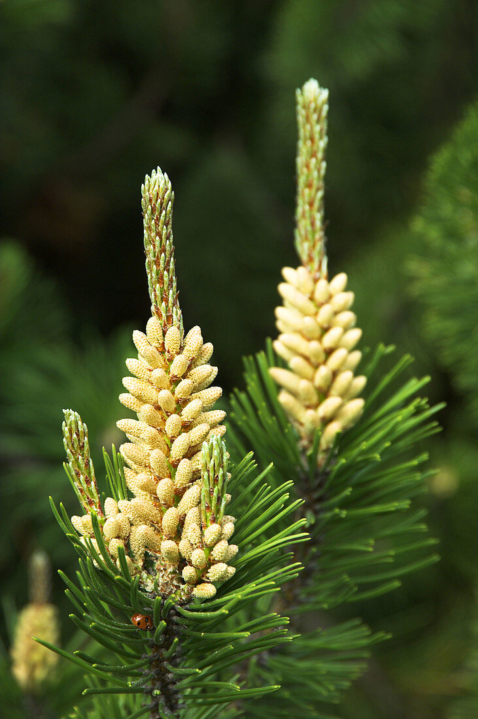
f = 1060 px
**the spot at pixel (317, 347) or the male pine cone cluster at (165, 437) nearer to camera**
the male pine cone cluster at (165, 437)

**From this vantage point, how far off is the spot at pixel (148, 412) in centimeters? A rough figure will do.**
29 cm

**Can you estimate how far the spot at pixel (148, 412) is from the male pine cone cluster at (165, 437) in centimeters? A rough figure will do.**
1 cm

**From where this photo was taken, how far away is the spot at pixel (289, 604) in centimeters? A rough figure will do.**
36 cm

